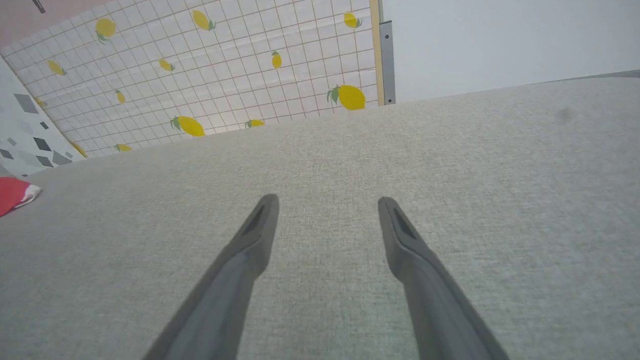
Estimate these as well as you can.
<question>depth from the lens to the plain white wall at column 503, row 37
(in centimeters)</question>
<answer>76.9 cm</answer>
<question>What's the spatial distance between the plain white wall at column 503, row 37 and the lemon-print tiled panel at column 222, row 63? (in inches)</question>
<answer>34.5 in</answer>
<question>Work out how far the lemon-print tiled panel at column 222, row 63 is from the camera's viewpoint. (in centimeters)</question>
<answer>76.5 cm</answer>
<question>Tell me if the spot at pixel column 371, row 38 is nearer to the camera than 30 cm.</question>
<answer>No</answer>
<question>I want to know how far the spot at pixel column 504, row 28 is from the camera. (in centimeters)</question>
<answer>75.3 cm</answer>
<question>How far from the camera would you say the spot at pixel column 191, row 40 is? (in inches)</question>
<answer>28.8 in</answer>
